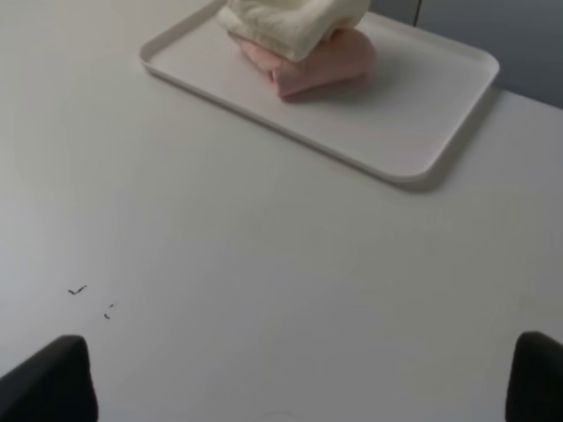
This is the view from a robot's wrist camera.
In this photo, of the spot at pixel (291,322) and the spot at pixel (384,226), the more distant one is the spot at pixel (384,226).
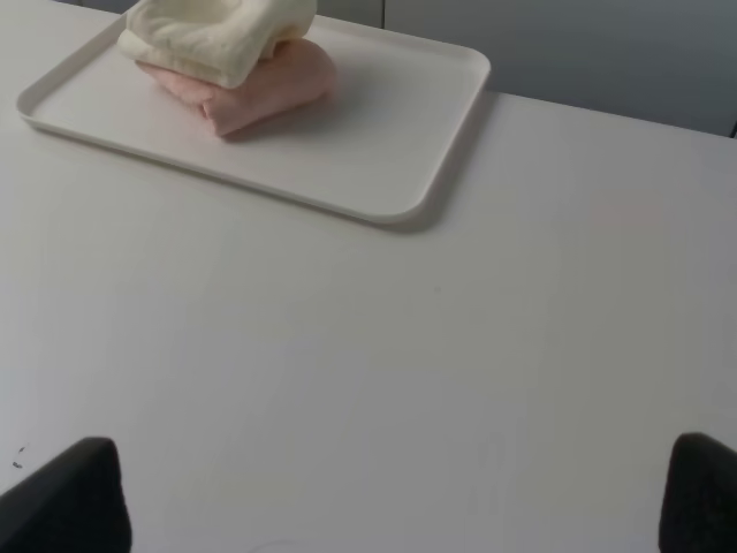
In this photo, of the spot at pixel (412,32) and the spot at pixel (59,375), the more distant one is the spot at pixel (412,32).
